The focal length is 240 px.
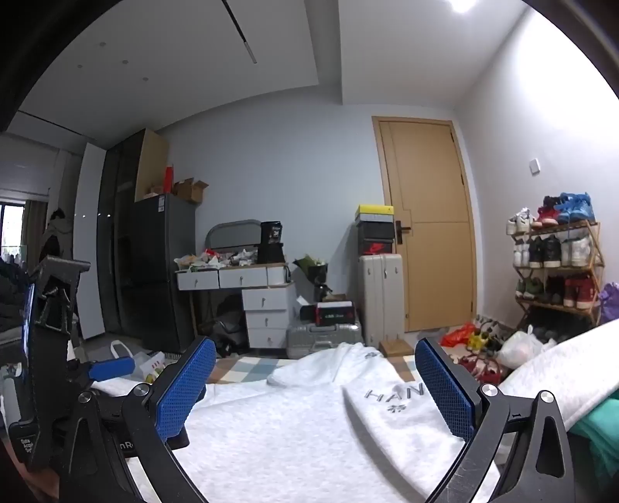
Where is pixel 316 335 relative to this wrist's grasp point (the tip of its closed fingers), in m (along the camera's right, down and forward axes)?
(-0.010, 0.349, 1.164)

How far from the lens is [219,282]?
1.538m

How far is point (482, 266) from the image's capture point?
173.8cm

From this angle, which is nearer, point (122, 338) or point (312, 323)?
point (312, 323)

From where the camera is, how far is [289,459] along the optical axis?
0.233m

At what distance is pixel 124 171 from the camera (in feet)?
5.214

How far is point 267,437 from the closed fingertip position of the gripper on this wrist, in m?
0.262

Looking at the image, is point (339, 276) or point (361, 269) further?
point (339, 276)

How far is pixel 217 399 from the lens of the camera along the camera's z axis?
0.383m

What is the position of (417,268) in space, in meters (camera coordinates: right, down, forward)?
(0.819, 0.014, 1.845)

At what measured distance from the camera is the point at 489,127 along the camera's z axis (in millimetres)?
1248

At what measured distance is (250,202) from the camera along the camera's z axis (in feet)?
6.301

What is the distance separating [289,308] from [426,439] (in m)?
1.353

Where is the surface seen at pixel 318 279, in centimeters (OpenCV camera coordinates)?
(0.9, 9.7, 174.1)

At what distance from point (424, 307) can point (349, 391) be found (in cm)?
166.8

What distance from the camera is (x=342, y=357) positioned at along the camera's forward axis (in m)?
0.560

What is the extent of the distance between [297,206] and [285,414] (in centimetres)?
172.8

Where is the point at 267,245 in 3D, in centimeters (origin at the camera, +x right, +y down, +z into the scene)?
(-34.1, -14.2, 157.7)

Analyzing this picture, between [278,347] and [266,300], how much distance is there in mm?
335

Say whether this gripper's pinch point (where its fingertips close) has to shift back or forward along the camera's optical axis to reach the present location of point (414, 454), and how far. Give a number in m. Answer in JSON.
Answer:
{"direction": "forward", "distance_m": 0.094}

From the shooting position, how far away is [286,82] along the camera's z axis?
1.642 meters

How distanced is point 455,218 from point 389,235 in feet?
2.576

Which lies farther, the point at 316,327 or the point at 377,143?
the point at 377,143

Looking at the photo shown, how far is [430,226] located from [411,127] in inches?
37.15

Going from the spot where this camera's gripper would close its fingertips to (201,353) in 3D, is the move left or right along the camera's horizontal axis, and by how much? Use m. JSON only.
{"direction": "left", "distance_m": 0.052}
